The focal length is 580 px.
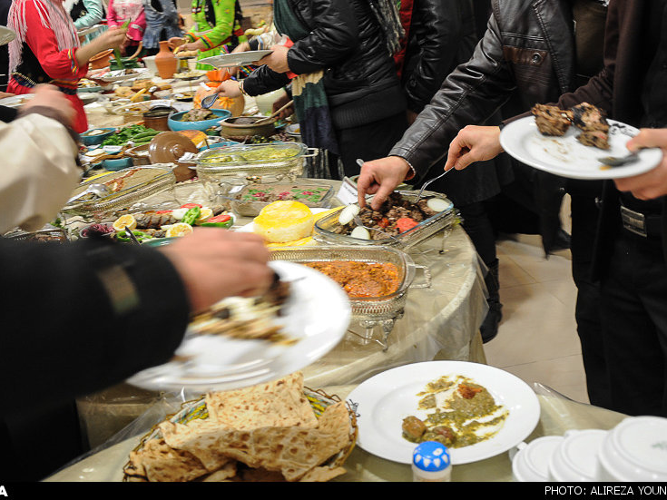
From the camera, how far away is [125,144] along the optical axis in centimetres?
342

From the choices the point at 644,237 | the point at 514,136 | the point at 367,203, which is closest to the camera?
the point at 514,136

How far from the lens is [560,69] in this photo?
186cm

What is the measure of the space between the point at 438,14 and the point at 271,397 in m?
2.51

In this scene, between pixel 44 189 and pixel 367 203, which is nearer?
pixel 44 189

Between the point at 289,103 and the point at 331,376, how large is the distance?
8.62 feet

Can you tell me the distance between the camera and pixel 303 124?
3.29m

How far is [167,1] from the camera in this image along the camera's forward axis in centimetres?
766

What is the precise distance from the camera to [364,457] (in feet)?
3.86

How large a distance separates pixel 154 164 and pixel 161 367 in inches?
80.6

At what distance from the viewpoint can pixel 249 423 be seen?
1104 millimetres

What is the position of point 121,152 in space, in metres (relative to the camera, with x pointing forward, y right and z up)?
(3.19, -1.17, 0.54)

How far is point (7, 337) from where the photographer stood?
1.99 feet

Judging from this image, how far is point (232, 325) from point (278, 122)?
2990 mm

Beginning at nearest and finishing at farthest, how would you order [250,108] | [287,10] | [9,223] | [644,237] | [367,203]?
[9,223] → [644,237] → [367,203] → [287,10] → [250,108]

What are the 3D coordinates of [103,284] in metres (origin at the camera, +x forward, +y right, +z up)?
(0.67, -0.26, -0.04)

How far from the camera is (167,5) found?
768 centimetres

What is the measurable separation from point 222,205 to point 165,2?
632 cm

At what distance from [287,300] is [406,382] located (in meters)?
0.50

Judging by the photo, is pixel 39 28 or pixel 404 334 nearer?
pixel 404 334

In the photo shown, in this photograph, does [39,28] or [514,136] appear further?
[39,28]

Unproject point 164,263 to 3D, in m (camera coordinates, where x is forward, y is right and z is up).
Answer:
(0.72, -0.21, -0.02)

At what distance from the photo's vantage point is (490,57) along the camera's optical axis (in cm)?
203
